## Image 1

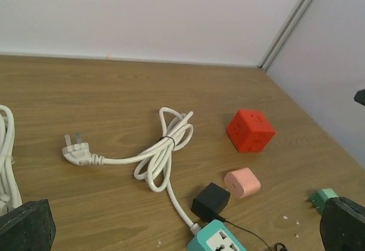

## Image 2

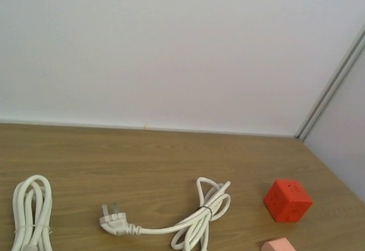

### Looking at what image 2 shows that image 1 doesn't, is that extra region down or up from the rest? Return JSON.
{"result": "up"}

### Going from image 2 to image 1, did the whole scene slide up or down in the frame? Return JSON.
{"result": "up"}

